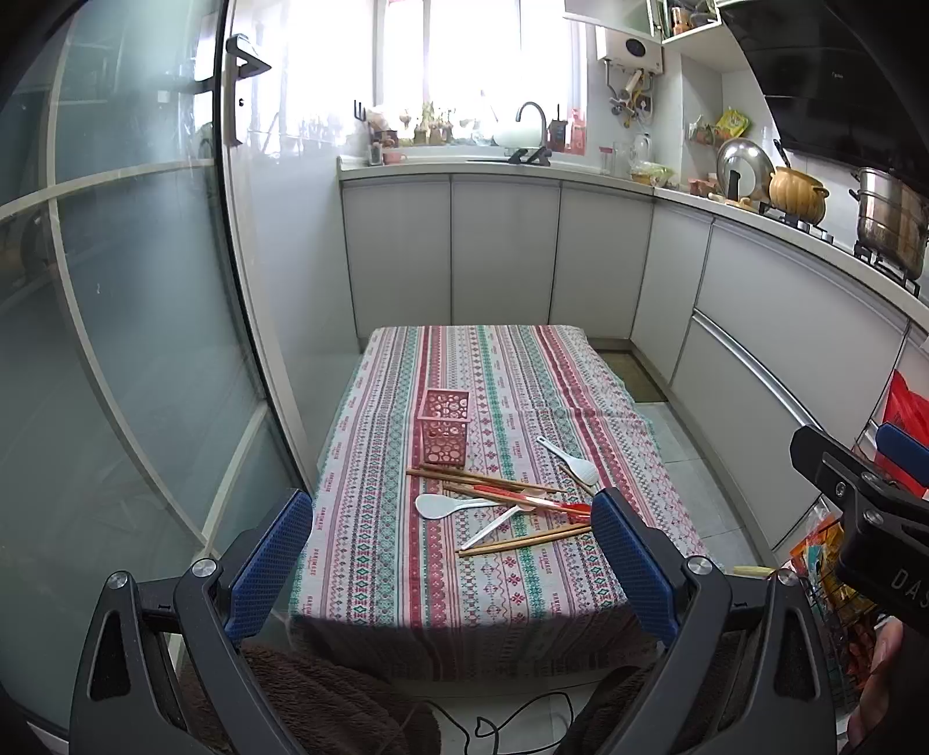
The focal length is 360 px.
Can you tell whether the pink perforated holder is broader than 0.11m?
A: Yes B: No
B
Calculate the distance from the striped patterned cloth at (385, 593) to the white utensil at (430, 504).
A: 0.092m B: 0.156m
B
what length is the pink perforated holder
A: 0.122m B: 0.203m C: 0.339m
A
